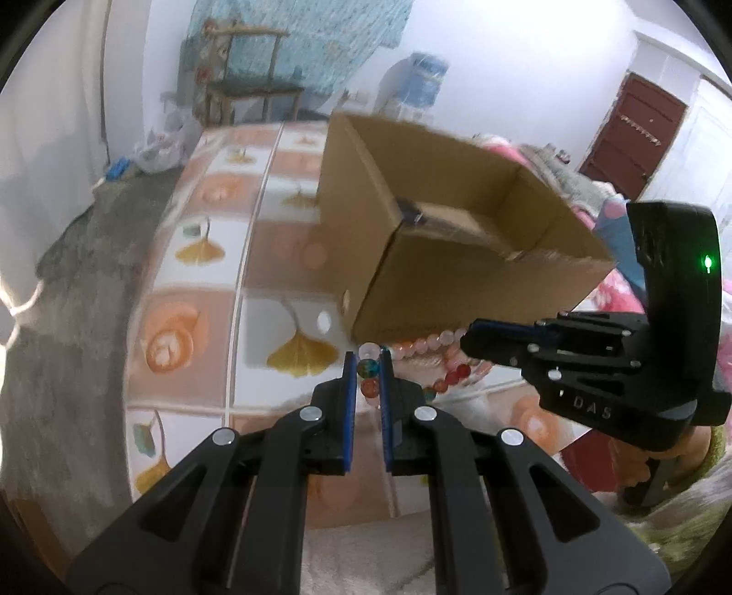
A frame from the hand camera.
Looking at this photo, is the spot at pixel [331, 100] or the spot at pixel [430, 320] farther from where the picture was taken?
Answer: spot at pixel [331, 100]
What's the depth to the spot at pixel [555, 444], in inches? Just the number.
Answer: 7.5
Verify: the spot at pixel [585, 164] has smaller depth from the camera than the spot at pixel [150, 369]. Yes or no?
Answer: no
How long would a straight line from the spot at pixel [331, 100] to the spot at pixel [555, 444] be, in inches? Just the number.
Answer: 78.2
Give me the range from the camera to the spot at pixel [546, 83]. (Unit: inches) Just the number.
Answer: 57.5
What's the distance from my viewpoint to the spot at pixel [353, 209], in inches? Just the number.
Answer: 7.6
